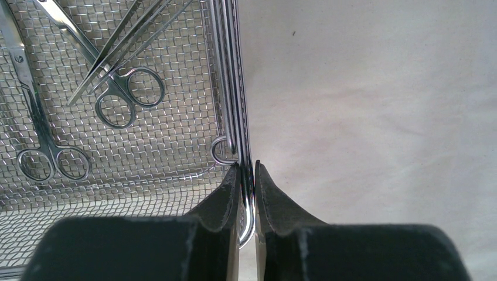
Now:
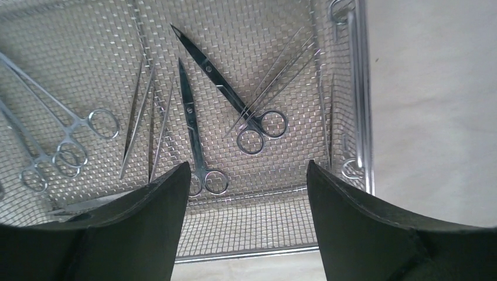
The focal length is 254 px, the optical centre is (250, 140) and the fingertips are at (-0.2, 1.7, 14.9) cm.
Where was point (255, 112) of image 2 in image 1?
[116, 68]
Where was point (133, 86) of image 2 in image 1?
out of view
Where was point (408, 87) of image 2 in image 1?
[331, 71]
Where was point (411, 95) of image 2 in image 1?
[334, 81]
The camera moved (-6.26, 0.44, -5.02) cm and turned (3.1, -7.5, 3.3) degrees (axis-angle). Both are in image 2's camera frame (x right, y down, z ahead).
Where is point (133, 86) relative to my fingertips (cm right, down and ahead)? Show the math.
In image 1: out of view, so can't triangulate
Depth by eye ≈ 24.0 cm
Right of the camera ≈ -11.2 cm
Down from the camera ≈ -5.2 cm
From the fingertips = (right, down, depth) - fingertips = (-11.2, -5.2, 24.0) - (-0.2, 1.7, 14.9) = (-11.0, -6.9, 9.1) cm
Is that point where the fingertips would close? no
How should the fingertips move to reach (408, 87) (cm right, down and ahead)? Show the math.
In image 1: (331, 71)
Lens distortion: small
With the camera's turn undone = (331, 71) rotated by (-3.1, 7.5, -3.3) degrees = (364, 77)
Disparity in x = 364 - 408 = -44 px
Pixels from centre = 364 - 250 = 114 px
Depth = (focal length * move right - pixels from centre * move ahead) / disparity = (254 * (-6.26) - 114 * (-5.02)) / (-44) = (-1590.04 - (-572.28)) / (-44) = -1017.76 / (-44) = 23.1 cm
Right of the camera ≈ 14.5 cm
Down from the camera ≈ -4.9 cm
From the fingertips = (right, down, depth) - fingertips = (14.5, -4.9, 23.1) - (-0.2, 1.7, 14.9) = (14.7, -6.6, 8.2) cm
Is that point where the fingertips would close? no
